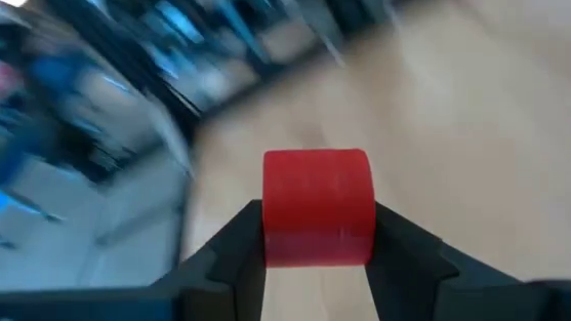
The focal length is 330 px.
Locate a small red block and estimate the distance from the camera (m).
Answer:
(319, 209), 0.085 m

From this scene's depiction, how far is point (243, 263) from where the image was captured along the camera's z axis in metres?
0.063

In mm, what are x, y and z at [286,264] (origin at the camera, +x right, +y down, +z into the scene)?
(0, 29, 93)

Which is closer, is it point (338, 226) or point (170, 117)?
point (338, 226)

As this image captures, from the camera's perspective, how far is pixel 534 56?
34.5 cm

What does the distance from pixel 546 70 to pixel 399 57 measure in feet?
0.582

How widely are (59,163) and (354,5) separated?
627 millimetres

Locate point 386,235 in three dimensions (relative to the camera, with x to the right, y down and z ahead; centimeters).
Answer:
(2.5, 1.8, 8.1)

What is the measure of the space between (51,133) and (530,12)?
2.574ft

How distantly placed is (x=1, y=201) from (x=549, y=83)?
3477mm

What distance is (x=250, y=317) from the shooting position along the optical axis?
0.070 metres

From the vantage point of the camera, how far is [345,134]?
0.422 metres

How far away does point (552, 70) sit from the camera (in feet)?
1.065

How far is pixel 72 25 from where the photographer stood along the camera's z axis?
1.603 ft

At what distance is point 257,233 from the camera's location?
7.8 cm

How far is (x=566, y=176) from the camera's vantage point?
0.854 ft
